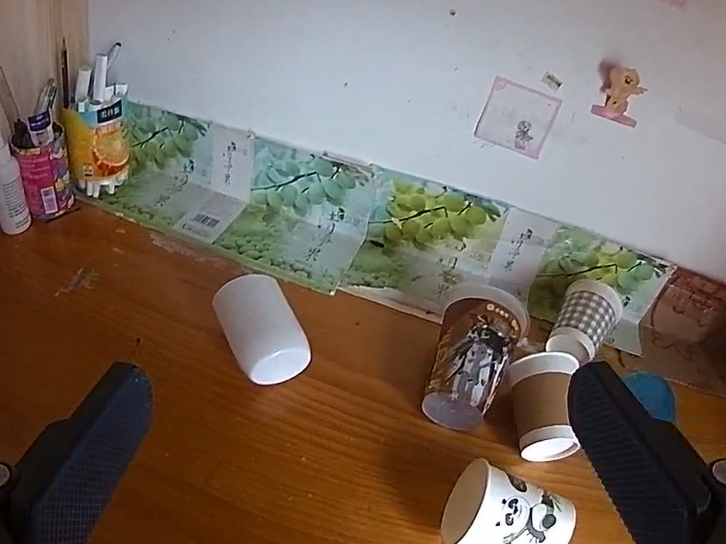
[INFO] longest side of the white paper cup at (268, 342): 10.0 cm
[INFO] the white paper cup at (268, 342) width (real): 6.0 cm
